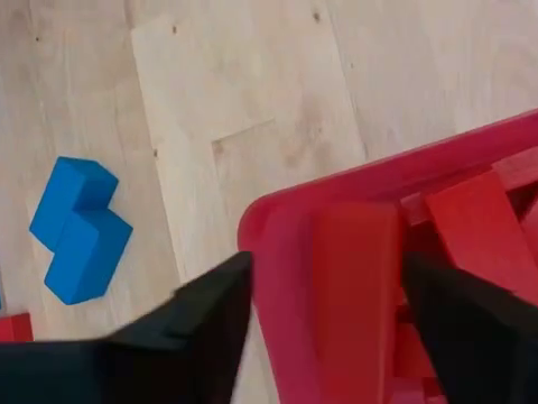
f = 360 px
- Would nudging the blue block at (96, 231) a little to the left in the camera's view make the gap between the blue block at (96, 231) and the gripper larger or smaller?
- larger
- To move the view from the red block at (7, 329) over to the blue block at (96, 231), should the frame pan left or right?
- right
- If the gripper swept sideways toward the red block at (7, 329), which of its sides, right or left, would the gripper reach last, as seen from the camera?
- left
